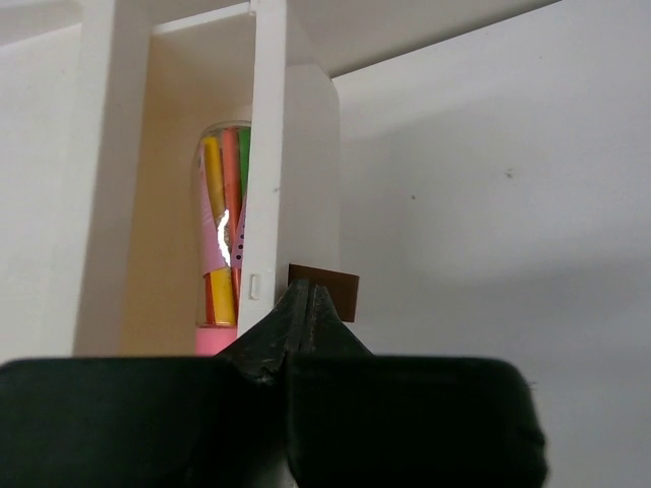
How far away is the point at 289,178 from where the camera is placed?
0.498 ft

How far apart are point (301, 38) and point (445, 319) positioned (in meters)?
0.244

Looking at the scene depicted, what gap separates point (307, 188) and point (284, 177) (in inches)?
0.86

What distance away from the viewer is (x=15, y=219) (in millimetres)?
165

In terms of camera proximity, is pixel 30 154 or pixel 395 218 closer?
pixel 30 154

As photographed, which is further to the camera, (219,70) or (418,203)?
(418,203)

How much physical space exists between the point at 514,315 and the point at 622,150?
15.4cm

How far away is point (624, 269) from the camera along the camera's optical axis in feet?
0.965

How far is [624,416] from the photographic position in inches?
10.97

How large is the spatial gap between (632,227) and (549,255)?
0.197 ft

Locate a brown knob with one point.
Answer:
[331,290]

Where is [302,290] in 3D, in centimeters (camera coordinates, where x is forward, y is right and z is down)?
(13.1, -0.8, 1.4)

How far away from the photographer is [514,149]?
1.104 feet

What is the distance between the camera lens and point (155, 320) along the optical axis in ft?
0.581

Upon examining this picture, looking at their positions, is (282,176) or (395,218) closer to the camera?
(282,176)

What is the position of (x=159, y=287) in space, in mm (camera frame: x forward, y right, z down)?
(181, -75, 18)

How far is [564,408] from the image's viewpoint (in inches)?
11.46

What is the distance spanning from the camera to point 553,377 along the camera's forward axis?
297 millimetres
